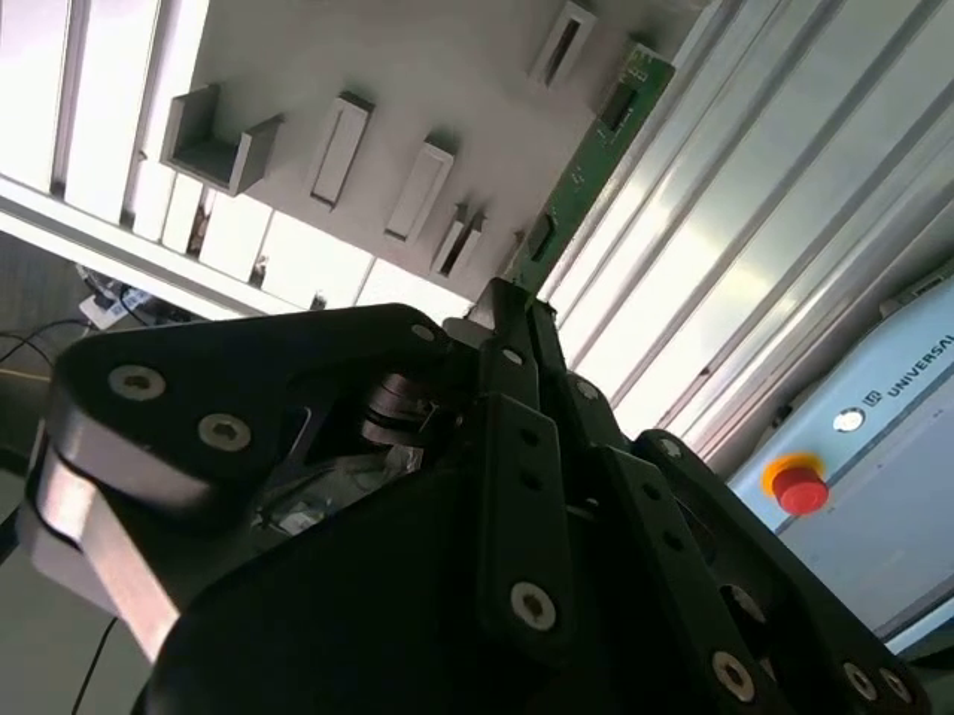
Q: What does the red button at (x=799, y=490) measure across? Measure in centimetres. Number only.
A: 2.7
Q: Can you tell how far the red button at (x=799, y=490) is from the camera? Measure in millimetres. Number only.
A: 348
